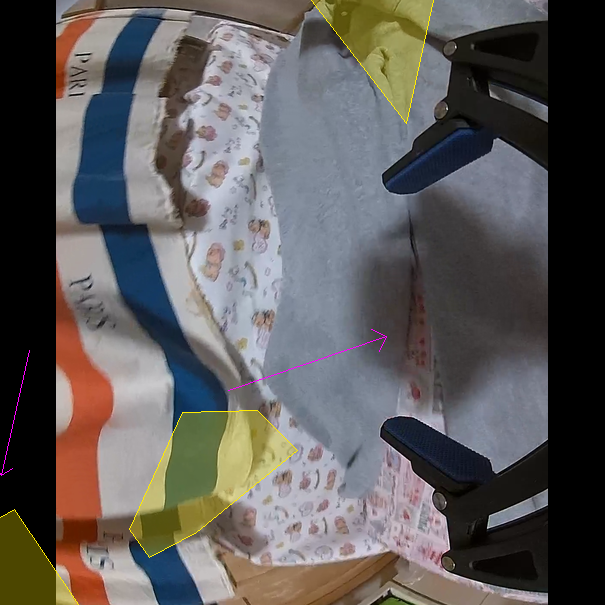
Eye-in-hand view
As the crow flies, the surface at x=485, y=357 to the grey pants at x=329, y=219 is 209 millimetres.
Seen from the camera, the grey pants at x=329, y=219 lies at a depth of 281 millimetres.
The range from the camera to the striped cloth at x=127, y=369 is 213 millimetres.
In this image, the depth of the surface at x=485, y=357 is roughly 155 millimetres.
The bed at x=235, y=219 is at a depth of 339 millimetres.
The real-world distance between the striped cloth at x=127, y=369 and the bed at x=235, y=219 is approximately 233 millimetres.
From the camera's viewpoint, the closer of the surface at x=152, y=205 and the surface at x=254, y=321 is the surface at x=152, y=205.
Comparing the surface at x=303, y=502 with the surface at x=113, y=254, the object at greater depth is the surface at x=303, y=502.
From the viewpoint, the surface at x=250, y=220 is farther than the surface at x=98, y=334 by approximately 169 millimetres.
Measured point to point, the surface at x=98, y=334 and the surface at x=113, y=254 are 128 millimetres apart.
